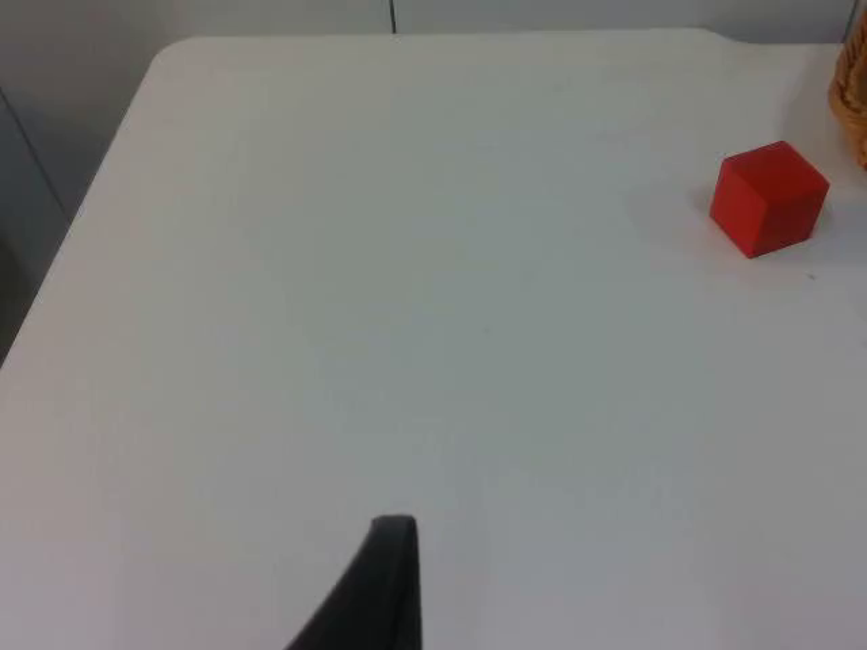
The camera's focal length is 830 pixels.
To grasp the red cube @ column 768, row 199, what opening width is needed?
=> About 7 centimetres.
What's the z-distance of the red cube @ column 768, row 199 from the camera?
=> About 51 centimetres.
